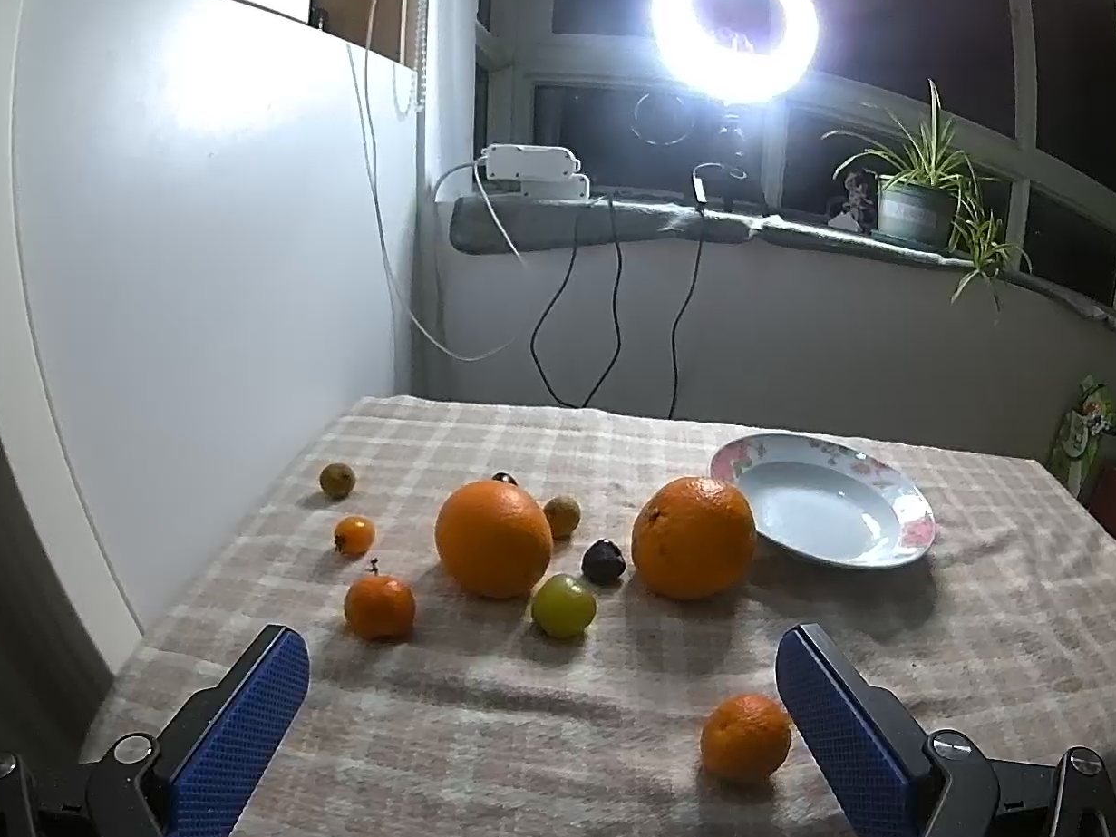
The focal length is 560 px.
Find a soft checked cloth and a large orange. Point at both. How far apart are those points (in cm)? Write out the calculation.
Soft checked cloth: pixel (491, 783), depth ~ 20.7 cm
Large orange: pixel (693, 541), depth ~ 29.1 cm
Offset in the image plane ~ 13.8 cm
Depth offset = 29.1 - 20.7 = 8.4 cm
Total distance = sqrt(offset in the image plane**2 + depth offset**2) = sqrt(13.8**2 + 8.4**2) = 16.2 cm
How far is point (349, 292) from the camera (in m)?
0.560
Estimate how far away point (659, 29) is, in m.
0.641
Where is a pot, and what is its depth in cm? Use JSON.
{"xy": [909, 213], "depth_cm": 67.8}
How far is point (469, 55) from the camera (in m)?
0.810
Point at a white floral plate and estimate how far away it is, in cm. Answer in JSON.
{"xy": [824, 500], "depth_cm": 40.0}
